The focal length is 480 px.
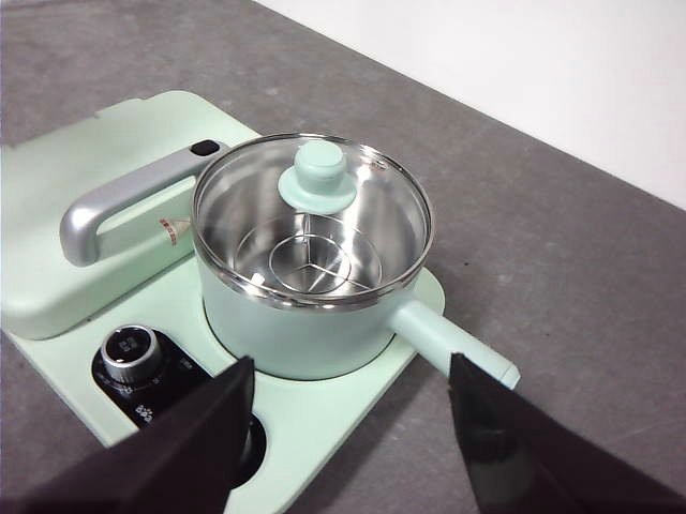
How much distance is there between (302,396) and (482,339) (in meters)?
0.195

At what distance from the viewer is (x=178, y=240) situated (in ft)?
1.205

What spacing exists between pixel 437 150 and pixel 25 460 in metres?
0.537

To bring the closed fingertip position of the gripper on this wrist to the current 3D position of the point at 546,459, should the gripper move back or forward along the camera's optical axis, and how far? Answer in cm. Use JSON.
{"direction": "back", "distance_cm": 4.8}

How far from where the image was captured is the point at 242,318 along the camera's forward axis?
29.2 centimetres

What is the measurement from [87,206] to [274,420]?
0.603 ft

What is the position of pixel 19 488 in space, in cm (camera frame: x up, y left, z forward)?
(-15.1, 21.4, 31.0)

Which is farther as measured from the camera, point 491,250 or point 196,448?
point 491,250

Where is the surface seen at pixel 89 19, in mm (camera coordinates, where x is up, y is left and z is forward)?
(364, 403, 746)

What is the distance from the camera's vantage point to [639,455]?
15.18 inches

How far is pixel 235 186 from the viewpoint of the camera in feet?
1.139

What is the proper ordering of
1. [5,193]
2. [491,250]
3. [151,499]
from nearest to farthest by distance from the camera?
[151,499] → [5,193] → [491,250]

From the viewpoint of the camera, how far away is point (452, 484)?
1.154 ft

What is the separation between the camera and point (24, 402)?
1.138ft

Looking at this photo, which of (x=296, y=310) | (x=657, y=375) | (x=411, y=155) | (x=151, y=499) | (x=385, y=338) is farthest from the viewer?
(x=411, y=155)

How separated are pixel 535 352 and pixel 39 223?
41.6 centimetres

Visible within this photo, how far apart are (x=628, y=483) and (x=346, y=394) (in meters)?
0.269

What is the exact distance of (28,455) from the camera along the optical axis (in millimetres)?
324

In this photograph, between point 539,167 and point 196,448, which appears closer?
point 196,448

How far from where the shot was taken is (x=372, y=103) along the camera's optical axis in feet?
2.281

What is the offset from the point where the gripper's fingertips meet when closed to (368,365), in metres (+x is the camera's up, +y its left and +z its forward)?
(-0.049, -0.011, 0.222)

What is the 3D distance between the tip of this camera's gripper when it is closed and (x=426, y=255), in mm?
188

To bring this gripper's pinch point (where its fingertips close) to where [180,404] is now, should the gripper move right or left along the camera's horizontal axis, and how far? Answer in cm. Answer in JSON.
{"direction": "left", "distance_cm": 3.5}

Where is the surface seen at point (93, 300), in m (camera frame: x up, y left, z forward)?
(-0.031, 0.176, 0.332)

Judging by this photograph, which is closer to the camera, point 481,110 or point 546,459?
point 546,459

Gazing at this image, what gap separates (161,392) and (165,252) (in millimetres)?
107

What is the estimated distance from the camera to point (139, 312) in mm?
347
